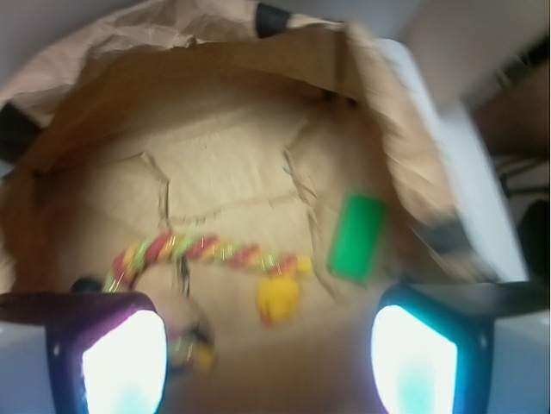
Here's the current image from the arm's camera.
**Pixel 443,120 vs pixel 380,90, which is nearer the lens?**
Pixel 380,90

**Is pixel 338,48 more in the foreground than pixel 219,197?**
Yes

**Tell me how far into the scene pixel 227,271 sits, measured from the camera.**
8.5 in

**Work out how far pixel 227,271 is from pixel 380,90.**
6.1 in

**Pixel 195,373 is how far from pixel 339,141?**
8.2 in

**I'd like the distance from the camera to pixel 339,141.**
8.9 in

